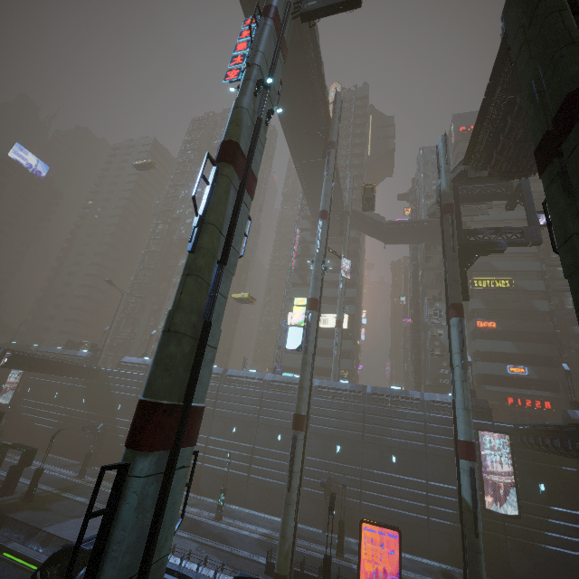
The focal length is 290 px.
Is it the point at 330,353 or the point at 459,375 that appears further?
the point at 330,353

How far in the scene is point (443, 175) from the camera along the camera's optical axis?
2572 centimetres

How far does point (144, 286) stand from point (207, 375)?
63.2 metres

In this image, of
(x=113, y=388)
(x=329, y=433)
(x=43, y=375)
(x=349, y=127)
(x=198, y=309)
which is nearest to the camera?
(x=198, y=309)

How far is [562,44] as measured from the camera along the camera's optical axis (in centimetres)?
824

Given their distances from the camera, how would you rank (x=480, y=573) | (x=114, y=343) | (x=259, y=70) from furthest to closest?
(x=114, y=343) → (x=480, y=573) → (x=259, y=70)

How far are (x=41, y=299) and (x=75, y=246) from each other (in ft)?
53.1

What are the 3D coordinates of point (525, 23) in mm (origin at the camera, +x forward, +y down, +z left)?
(10641, -9759, -8662)

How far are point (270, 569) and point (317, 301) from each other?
18.9m

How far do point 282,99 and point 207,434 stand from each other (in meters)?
39.5

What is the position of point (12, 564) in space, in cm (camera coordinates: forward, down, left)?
(1830, 1735, 1752)

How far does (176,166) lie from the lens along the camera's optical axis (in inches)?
3034

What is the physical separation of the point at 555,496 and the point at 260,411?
2820 centimetres

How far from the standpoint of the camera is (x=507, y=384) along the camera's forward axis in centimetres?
3694

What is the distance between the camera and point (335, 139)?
31031 mm

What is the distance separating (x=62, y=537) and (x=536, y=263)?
59218 millimetres

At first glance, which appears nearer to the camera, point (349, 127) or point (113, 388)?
point (113, 388)

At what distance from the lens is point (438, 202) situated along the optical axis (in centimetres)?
2867

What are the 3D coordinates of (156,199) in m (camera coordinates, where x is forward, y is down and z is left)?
(75.81, -23.57, 34.94)

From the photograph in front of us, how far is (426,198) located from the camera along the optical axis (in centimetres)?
5212

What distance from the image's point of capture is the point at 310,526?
2883cm

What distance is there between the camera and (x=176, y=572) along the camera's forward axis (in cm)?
1047

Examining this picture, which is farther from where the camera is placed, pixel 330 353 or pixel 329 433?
pixel 330 353
